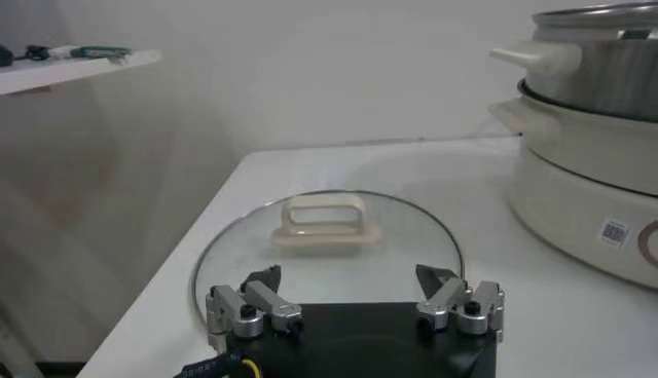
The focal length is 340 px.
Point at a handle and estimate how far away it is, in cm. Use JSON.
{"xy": [549, 58], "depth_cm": 27.7}
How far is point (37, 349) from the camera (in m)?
1.017
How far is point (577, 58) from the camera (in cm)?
27.1
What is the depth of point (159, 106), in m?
0.672
